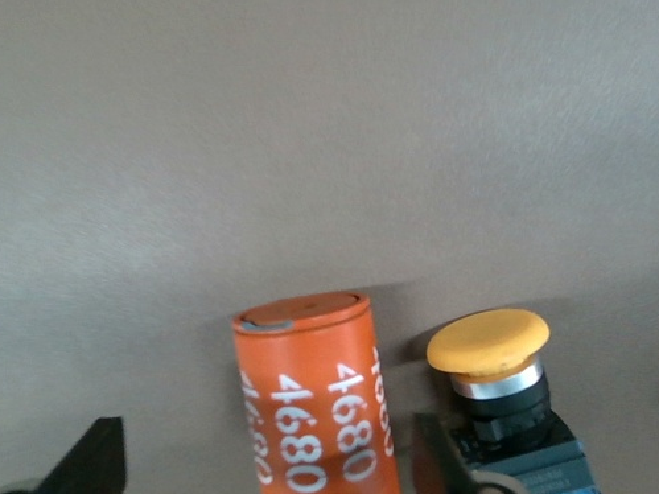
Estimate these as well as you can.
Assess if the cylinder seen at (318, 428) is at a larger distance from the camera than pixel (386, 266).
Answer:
nope
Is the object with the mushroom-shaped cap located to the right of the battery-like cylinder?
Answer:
Yes, it is located to the right of the cylinder.
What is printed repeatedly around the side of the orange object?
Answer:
The number 4680 is printed repeatedly in white.
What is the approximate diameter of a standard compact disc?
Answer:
About 12 centimetres
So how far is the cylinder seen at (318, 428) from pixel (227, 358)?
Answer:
5.5 cm
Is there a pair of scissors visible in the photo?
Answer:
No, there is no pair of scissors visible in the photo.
